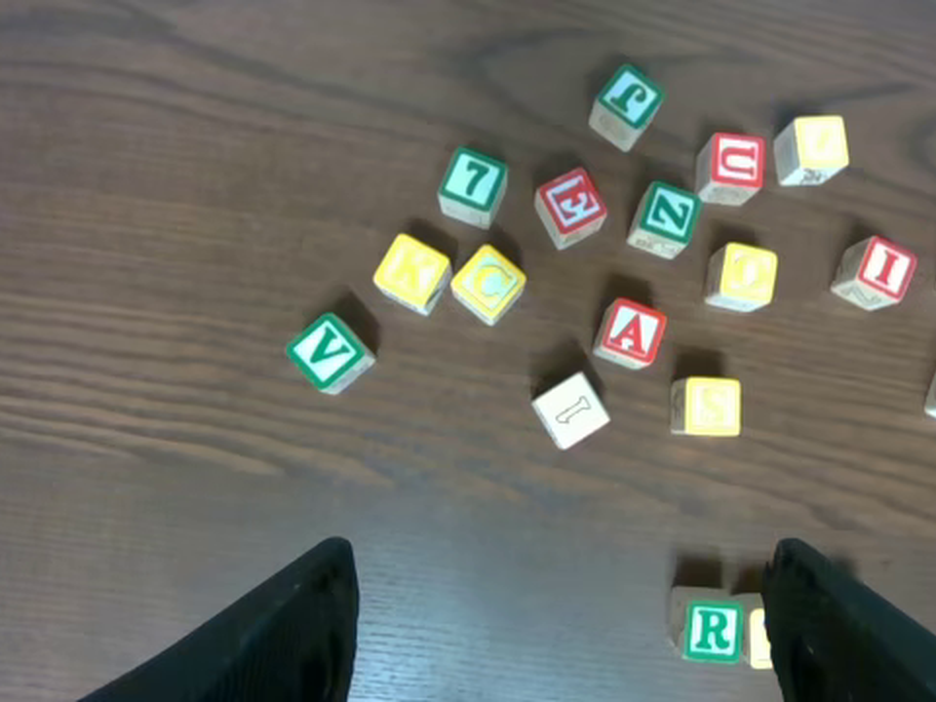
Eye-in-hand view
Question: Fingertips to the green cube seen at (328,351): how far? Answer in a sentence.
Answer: The green cube seen at (328,351) lies roughly 25.6 centimetres from the fingertips.

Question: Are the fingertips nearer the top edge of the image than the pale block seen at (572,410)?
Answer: No.

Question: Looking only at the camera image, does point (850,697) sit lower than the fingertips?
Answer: Yes.

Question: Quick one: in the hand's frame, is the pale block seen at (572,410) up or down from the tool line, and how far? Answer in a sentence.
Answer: The TCP, moving up or down in the end effector's frame to center on the pale block seen at (572,410), needs to go 10.1 centimetres down.

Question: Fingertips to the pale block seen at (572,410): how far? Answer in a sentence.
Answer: The pale block seen at (572,410) lies roughly 23.6 centimetres from the fingertips.

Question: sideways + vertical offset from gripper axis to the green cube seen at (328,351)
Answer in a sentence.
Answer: To center the green cube seen at (328,351) on the tool axis, the gripper moves 11.6 centimetres left and 7.0 centimetres down.

